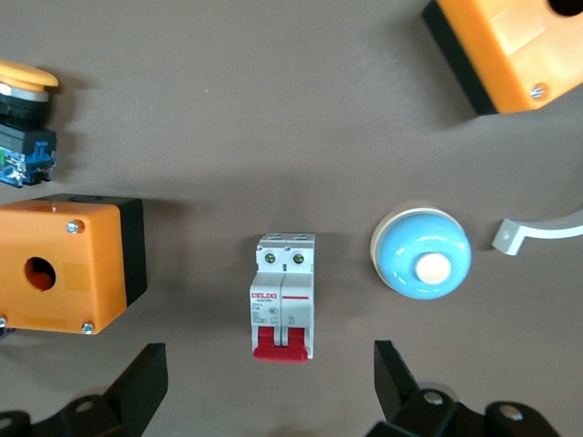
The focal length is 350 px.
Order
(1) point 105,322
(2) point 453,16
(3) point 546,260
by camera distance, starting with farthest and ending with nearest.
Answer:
(3) point 546,260 > (1) point 105,322 > (2) point 453,16

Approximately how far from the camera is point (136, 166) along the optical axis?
25.7 cm

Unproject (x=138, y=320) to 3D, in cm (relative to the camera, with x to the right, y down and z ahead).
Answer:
(-12.6, 8.2, 28.6)

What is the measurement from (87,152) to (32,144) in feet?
0.109

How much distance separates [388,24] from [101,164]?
8.72 inches

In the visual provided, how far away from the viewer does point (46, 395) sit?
0.311 m

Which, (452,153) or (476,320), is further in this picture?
(476,320)

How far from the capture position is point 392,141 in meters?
0.237

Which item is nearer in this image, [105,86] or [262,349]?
[262,349]

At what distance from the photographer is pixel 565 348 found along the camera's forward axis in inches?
10.19

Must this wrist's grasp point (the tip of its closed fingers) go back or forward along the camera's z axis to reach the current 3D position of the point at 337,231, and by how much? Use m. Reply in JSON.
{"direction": "forward", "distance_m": 0.091}

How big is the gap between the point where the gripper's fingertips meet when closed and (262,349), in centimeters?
4.2

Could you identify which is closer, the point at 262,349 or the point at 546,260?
the point at 262,349

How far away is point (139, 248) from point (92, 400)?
16.9cm

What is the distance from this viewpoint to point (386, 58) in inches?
8.87

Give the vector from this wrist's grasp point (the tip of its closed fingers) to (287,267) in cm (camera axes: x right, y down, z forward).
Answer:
(0.7, -3.0, 5.6)

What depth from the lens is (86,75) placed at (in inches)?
9.67

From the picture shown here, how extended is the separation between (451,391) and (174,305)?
22.9cm

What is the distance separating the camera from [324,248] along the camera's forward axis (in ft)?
0.848

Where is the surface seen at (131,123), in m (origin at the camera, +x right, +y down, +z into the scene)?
(-0.116, -0.069, 0.251)

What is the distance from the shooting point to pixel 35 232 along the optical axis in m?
0.205

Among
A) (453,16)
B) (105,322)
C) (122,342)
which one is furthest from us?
(122,342)

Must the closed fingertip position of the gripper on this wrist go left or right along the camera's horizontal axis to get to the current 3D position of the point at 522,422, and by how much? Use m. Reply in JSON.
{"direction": "right", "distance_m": 0.070}

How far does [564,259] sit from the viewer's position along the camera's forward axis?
24.5cm

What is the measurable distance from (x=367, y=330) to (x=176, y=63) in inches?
9.36

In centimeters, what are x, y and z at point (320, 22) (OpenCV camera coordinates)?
(1.7, -12.7, 22.5)

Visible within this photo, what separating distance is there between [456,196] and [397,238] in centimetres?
5.7
